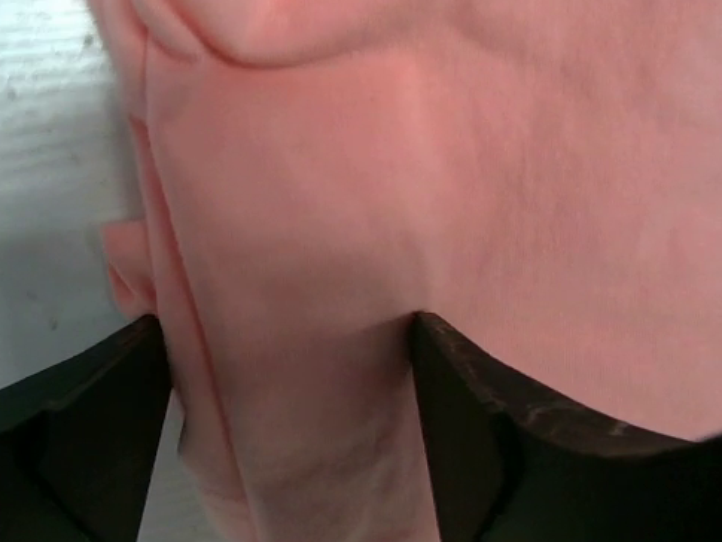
**Please compare the spot at pixel (212,142) and the spot at pixel (621,429) and say which is nearer to the camera.**
the spot at pixel (621,429)

**In this picture, how far from the camera is the spot at pixel (609,395)?**
17.3cm

**How far away from the viewer does the salmon t-shirt near (487,149) sit?**
14.5cm

**between the spot at pixel (460,521) and the spot at pixel (538,195) which is further from camera**
the spot at pixel (538,195)

